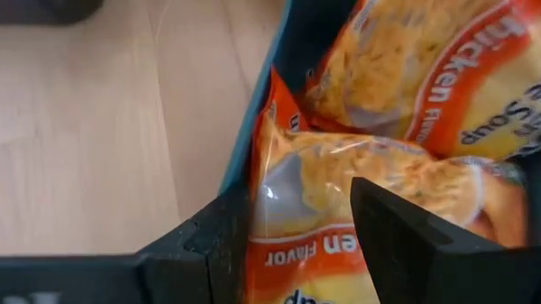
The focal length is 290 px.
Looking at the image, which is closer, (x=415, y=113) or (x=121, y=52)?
(x=415, y=113)

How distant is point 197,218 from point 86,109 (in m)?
0.12

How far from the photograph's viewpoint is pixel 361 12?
118 mm

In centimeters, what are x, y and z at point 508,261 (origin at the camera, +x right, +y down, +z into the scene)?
(3.5, 1.6, 4.3)

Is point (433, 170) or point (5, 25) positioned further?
point (5, 25)

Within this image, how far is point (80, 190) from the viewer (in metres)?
0.15

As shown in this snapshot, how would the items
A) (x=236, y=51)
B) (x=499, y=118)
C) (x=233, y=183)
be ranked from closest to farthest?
(x=233, y=183)
(x=499, y=118)
(x=236, y=51)

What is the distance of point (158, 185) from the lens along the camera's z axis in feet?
0.50

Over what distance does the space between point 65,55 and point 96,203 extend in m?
0.09

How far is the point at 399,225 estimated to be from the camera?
73 millimetres

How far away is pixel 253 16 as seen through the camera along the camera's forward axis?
0.587 feet

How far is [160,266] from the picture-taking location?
4.0 centimetres

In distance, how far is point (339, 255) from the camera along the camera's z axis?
0.374 ft

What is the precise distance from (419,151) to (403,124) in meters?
0.01

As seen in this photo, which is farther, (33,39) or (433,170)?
(33,39)

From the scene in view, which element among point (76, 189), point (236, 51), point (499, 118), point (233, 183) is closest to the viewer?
point (233, 183)

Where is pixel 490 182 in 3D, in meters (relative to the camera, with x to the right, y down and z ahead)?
(0.097, 0.014, 0.129)

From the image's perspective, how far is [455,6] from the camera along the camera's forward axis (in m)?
0.11

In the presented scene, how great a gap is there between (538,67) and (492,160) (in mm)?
46

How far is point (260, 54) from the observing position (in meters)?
0.17

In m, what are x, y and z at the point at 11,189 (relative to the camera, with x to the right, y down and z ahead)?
(-0.131, 0.019, 0.147)

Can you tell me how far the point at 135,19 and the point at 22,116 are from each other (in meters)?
0.08

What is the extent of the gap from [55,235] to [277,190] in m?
0.12
